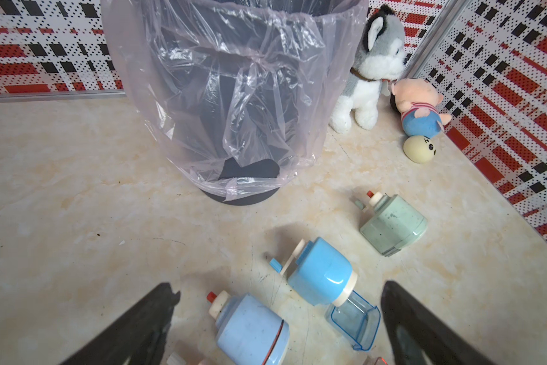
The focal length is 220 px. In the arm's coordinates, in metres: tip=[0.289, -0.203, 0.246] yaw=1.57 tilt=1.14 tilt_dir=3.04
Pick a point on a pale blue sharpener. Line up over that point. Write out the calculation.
Pale blue sharpener: at (251, 326)
Where the gripper would land: (245, 325)
Offset right in the image ≈ 0.006 m
Offset up in the image ≈ -0.001 m
Image right, in the arm's axes = (cos(yaw), sin(yaw)) = (cos(1.57), sin(1.57)) = (0.001, 1.000)
Image up, in the arm's axes = (-sin(yaw), cos(yaw)) = (-1.000, 0.001)
Move = offset right × image right + offset up × image up = 0.006 × (0.001, 1.000) + (-0.001) × (-1.000, 0.001) = (0.001, 0.006) m
Target = tip + move = (0.289, -0.203) + (0.001, 0.006) = (0.290, -0.197) m
Distance to move = √(0.001² + 0.006²) = 0.006 m
Already lined up (within 0.02 m)? 0.006 < 0.02, so yes
